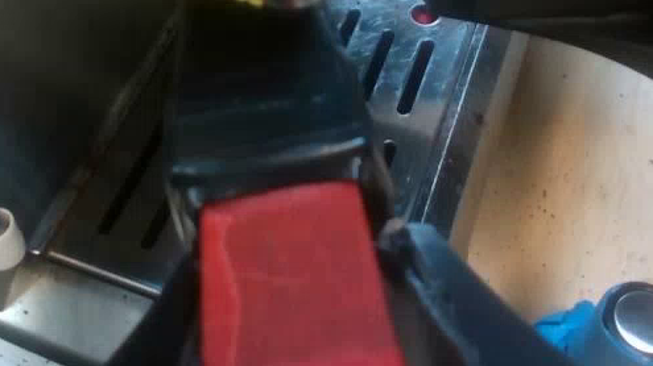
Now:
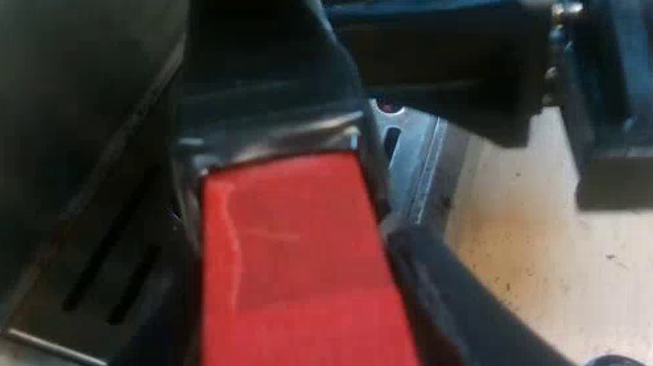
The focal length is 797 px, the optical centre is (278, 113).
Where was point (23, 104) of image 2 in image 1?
[41, 42]
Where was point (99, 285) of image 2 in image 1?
[132, 208]
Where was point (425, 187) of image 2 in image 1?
[456, 105]
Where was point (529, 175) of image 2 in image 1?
[574, 76]
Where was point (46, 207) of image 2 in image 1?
[77, 134]
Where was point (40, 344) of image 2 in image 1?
[77, 266]
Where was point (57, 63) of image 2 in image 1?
out of view
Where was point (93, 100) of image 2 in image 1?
[117, 24]
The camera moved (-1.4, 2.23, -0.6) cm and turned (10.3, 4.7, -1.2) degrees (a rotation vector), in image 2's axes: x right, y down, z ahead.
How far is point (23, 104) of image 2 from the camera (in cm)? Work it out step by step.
Match in image 1: (41, 42)
Lens distortion: small
Corrected for the turn = (41, 42) rotated by (-10.3, -4.7, 1.2) degrees = (-32, 180)
Shift in y = 180 - 104 = 76 px
Pixels from centre = 180 - 113 = 67 px
Depth = (focal length * move down - pixels from centre * move ahead) / shift = (797 * 2.23 - 67 * (-0.6)) / 76 = (1777.31 - (-40.2)) / 76 = 1817.51 / 76 = 23.9 cm
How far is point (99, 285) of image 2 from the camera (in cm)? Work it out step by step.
Match in image 1: (132, 208)
Lens distortion: small
Corrected for the turn = (132, 208) rotated by (-10.3, -4.7, 1.2) degrees = (52, 358)
Shift in y = 358 - 285 = 73 px
Pixels from centre = 358 - 113 = 245 px
Depth = (focal length * move down - pixels from centre * move ahead) / shift = (797 * 2.23 - 245 * (-0.6)) / 73 = (1777.31 - (-147)) / 73 = 1924.31 / 73 = 26.4 cm
